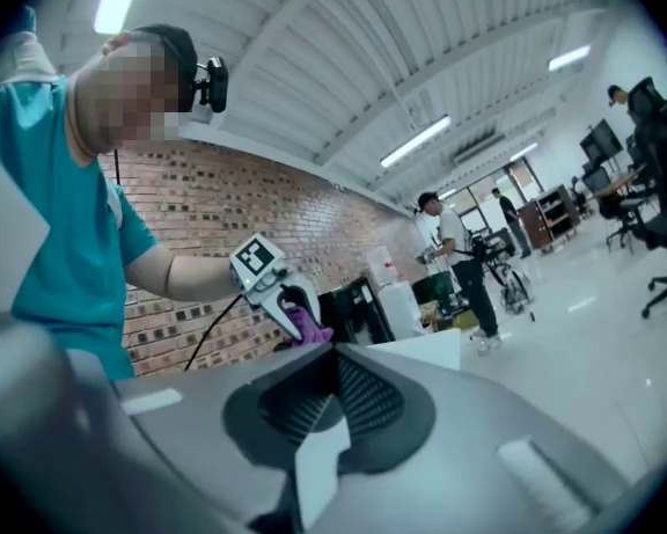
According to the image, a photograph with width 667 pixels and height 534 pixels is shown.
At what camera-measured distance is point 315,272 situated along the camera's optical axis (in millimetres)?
1076

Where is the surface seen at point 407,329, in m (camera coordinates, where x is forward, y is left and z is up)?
(1.658, -0.747, -0.640)

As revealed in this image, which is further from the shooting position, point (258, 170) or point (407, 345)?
point (258, 170)

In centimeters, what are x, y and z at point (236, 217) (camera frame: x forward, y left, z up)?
(106.0, 64.9, 33.2)

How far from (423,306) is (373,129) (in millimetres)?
2677

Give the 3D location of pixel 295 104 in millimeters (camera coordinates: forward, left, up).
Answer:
(1414, 399, 1709)

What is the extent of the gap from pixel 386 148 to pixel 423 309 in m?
2.668

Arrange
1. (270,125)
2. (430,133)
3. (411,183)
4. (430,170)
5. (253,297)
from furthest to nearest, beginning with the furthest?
1. (411,183)
2. (430,170)
3. (430,133)
4. (270,125)
5. (253,297)

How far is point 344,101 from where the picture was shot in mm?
1541

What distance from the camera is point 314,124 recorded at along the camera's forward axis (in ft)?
5.744

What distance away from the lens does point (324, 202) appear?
6.360 feet

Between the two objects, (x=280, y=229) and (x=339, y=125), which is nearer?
(x=280, y=229)

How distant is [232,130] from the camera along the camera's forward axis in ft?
4.587

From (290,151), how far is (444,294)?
10.666ft

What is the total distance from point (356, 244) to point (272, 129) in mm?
1678

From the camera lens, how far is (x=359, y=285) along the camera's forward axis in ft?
3.412

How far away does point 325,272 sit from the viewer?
150.3 centimetres

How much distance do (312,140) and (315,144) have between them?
0.302ft

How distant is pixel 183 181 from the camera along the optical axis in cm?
83.5

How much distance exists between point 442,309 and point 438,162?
3584 millimetres

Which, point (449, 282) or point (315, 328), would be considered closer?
point (315, 328)

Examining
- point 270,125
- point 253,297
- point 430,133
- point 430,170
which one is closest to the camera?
point 253,297

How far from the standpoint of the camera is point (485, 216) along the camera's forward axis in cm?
431.0
